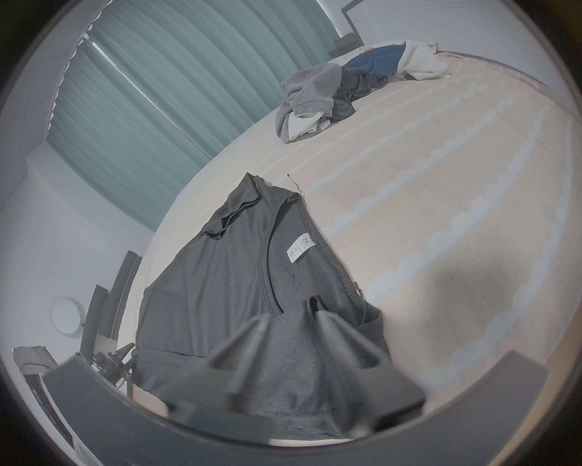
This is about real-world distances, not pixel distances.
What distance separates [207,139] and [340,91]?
1473 mm

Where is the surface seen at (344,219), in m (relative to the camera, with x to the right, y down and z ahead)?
(0.055, -0.013, 0.158)

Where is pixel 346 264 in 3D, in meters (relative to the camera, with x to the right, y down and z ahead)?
(0.049, 0.028, 0.133)

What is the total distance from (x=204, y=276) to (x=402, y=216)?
28.2 cm

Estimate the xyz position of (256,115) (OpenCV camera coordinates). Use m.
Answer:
(-0.313, -1.076, 1.218)

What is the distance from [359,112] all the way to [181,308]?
0.516 meters

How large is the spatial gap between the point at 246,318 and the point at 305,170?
8.93 inches

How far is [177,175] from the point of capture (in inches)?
58.22

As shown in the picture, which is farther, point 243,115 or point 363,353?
point 243,115

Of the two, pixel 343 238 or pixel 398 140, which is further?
pixel 398 140

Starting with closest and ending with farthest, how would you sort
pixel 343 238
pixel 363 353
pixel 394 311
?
1. pixel 363 353
2. pixel 394 311
3. pixel 343 238

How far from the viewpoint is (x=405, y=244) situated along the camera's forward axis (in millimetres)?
111

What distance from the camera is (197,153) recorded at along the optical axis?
4.443 ft

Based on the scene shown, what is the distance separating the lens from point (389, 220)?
0.424 ft

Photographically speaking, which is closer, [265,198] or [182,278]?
[265,198]

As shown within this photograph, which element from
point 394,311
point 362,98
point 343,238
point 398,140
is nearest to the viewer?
point 394,311

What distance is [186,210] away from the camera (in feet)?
1.993

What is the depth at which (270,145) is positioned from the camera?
43.4 centimetres

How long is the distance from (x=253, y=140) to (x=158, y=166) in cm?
154.2

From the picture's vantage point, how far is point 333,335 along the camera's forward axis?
0.065m

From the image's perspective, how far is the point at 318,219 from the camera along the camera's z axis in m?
0.178

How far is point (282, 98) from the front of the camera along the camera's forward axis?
3.770 feet

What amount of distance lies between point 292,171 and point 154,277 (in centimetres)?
57.7
